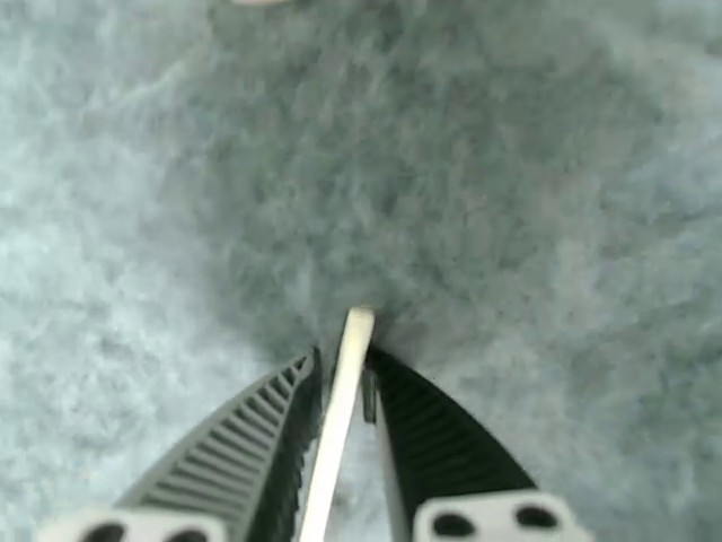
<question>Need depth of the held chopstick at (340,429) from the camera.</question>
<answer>About 11.9 cm</answer>
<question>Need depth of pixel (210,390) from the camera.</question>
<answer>About 12.8 cm</answer>
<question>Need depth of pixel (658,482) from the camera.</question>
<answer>About 14.0 cm</answer>
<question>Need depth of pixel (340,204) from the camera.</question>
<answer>About 10.8 cm</answer>
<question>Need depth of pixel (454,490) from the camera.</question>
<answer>About 8.0 cm</answer>
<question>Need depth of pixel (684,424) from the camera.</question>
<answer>About 13.1 cm</answer>
